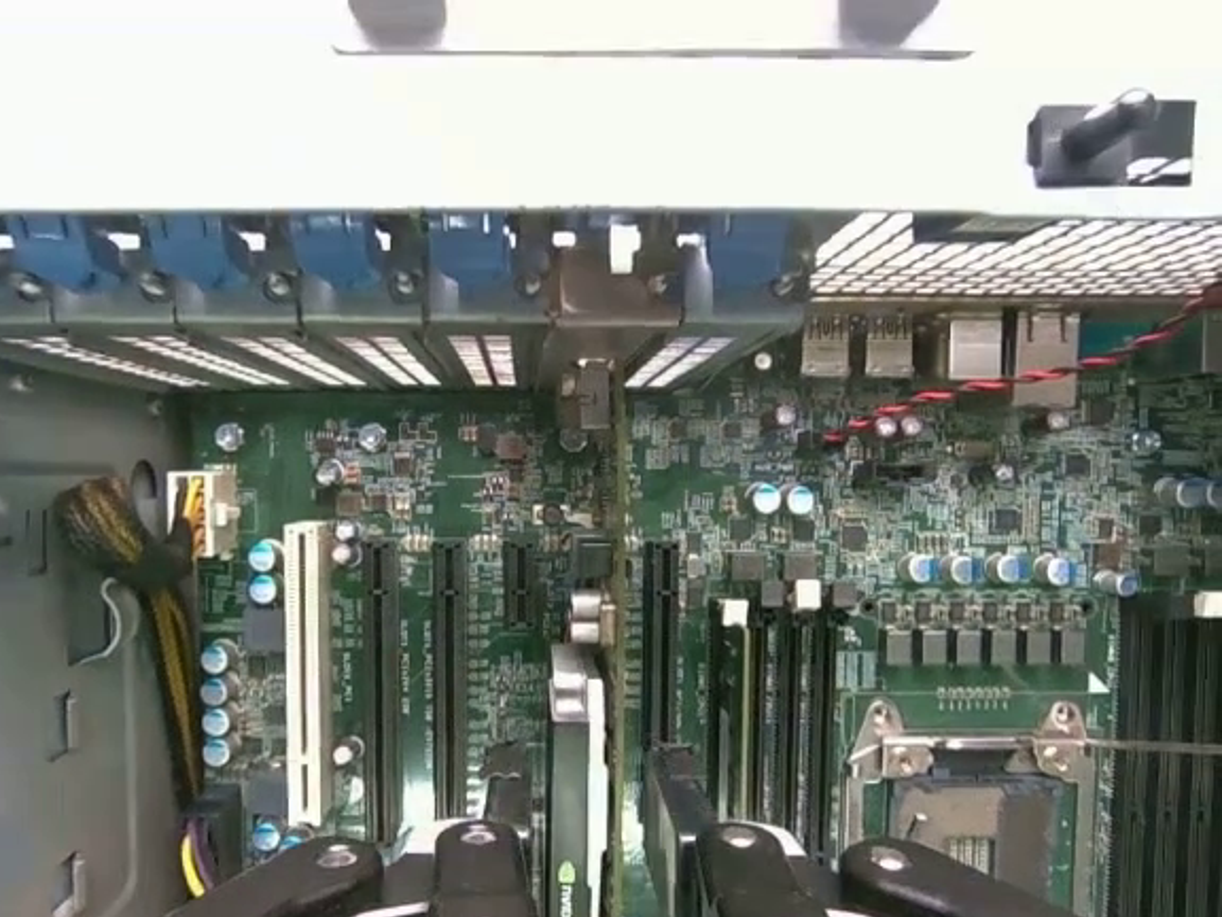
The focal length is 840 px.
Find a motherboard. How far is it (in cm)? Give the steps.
Location: (866, 610)
Endpoints: (205, 722), (1125, 612)
Apparent span = sqrt((1125 - 205)^2 + (722 - 612)^2) = 927 px
Physical span: about 27.4 cm
Depth = focal length * physical span / apparent span = 840 * 27.4 / 927 = 24.8 cm
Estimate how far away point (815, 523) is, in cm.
24.6
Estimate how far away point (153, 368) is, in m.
0.18
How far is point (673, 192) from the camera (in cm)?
9.4
